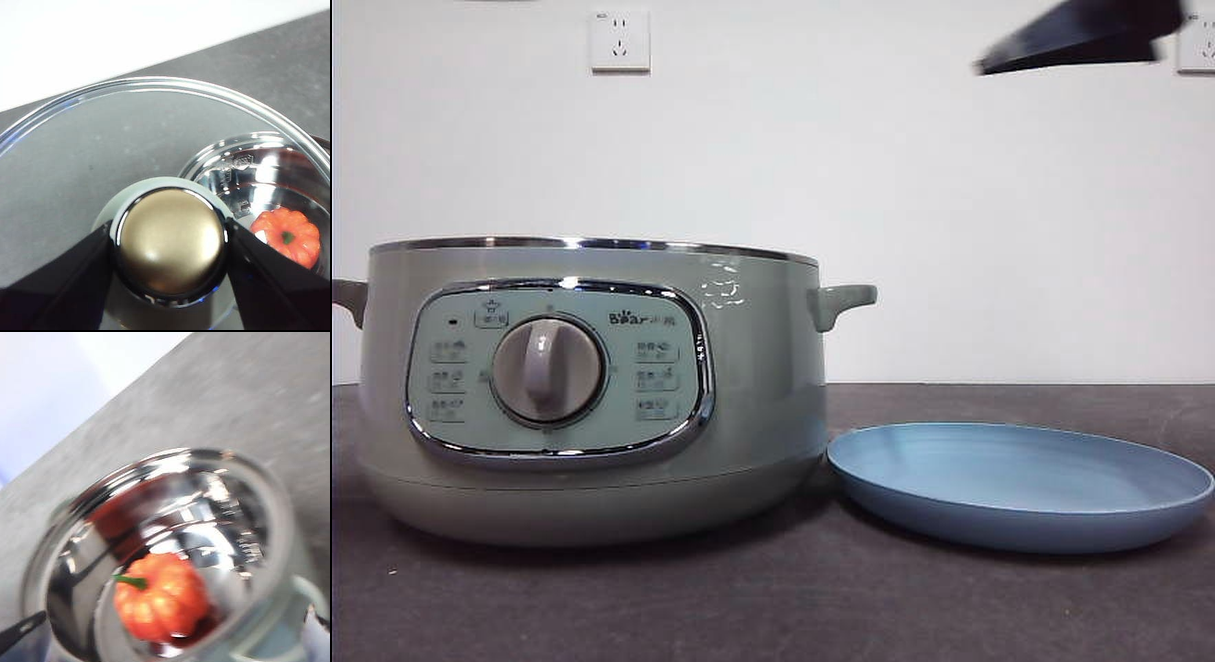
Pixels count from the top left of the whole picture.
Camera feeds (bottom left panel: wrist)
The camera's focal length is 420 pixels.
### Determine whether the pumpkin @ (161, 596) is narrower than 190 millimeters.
Yes.

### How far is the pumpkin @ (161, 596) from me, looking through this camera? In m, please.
0.338 meters.

